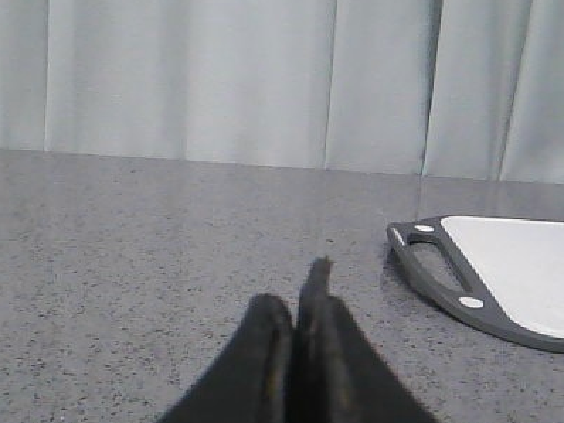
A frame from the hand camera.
(1) Depth ordering question: the surface at (352, 263) in front of the surface at (201, 142) relative to the camera?
Options: Yes | No
Solution: Yes
(2) Camera-to-surface at (360, 265) range?
Options: 96.4 cm | 26.5 cm | 50.6 cm | 183.9 cm
Solution: 50.6 cm
(3) what depth is the surface at (336, 137) at
Options: 39.2 cm | 80.0 cm
Solution: 80.0 cm
(4) Find the depth of the surface at (207, 406).
Options: 8.3 cm | 25.3 cm | 44.2 cm | 14.5 cm
Solution: 8.3 cm
(5) Looking at this photo, what's the depth of the surface at (481, 29)?
Options: 46.4 cm | 76.0 cm
Solution: 76.0 cm
